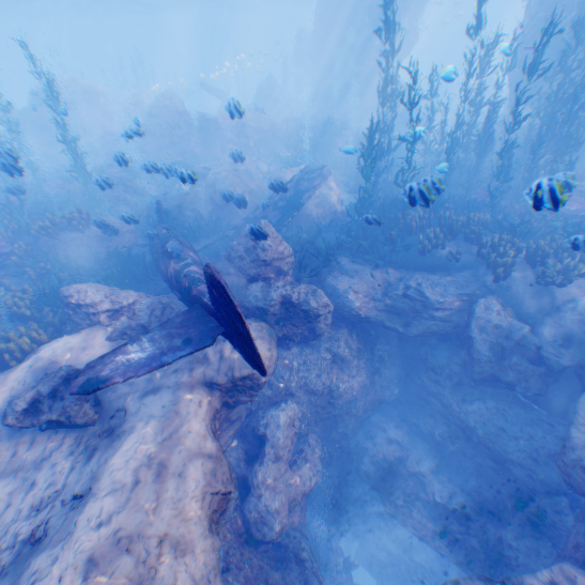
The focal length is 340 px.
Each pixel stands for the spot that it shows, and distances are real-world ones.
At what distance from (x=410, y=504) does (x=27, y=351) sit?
39.6 feet

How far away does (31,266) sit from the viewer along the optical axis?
12.5m

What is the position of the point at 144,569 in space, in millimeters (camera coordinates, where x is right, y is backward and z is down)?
(-1947, -4518, 3667)

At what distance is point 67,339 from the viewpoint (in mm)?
8392

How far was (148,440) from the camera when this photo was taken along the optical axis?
5850 millimetres

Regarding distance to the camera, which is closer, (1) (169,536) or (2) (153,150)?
(1) (169,536)

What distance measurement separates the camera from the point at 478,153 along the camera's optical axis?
573 inches

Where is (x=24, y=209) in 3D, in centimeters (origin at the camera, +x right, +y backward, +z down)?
(-1096, -1437, -340)

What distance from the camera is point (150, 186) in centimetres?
1989

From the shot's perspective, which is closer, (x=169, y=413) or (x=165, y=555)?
(x=165, y=555)

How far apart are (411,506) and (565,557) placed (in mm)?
4692

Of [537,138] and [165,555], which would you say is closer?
[165,555]

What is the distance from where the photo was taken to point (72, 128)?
27.6 meters

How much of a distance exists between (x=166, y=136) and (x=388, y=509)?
77.9 feet

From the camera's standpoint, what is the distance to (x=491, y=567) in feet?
32.1

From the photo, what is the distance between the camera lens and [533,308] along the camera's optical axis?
31.6 feet

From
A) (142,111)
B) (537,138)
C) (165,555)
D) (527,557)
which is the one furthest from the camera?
(142,111)

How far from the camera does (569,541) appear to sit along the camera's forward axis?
7035 millimetres

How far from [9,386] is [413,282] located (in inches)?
416

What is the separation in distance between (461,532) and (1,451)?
40.1ft

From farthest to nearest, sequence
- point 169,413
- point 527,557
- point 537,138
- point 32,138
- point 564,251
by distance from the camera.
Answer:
point 32,138 → point 537,138 → point 564,251 → point 527,557 → point 169,413

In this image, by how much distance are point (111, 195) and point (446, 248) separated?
1717cm

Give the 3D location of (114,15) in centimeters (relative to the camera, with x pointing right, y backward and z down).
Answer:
(-2740, -5452, -4282)
